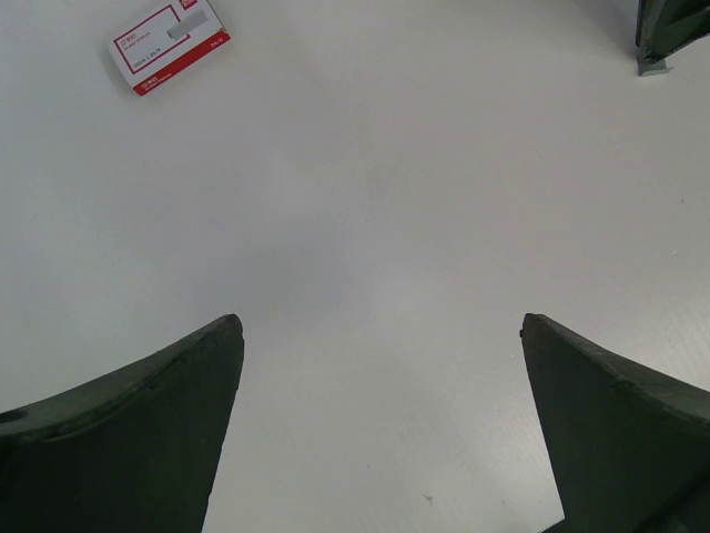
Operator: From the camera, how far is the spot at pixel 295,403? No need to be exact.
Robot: approx. 0.29 m
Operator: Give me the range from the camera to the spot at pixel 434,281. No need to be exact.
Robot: approx. 0.29 m
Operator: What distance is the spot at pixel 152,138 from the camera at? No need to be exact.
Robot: approx. 0.32 m
